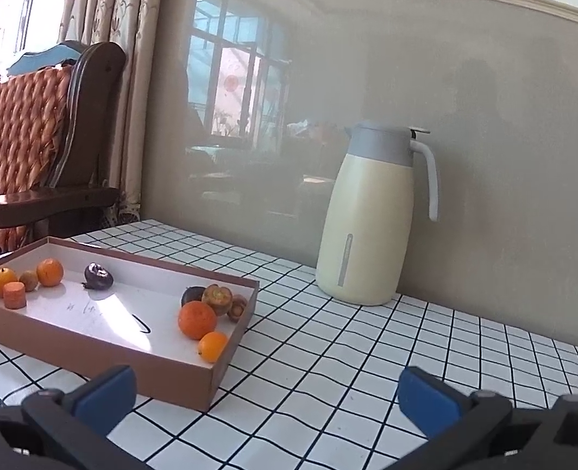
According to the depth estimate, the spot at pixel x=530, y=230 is 0.59 metres from the camera.
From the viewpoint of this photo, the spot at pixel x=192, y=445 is 0.27 metres away.
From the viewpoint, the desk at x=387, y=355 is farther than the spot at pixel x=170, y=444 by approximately 0.19 metres.
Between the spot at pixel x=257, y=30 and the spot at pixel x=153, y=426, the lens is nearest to the spot at pixel x=153, y=426.
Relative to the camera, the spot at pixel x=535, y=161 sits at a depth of 0.57 metres.
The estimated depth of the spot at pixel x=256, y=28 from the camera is 0.74 metres.
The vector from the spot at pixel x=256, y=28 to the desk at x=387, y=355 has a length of 0.65 metres.
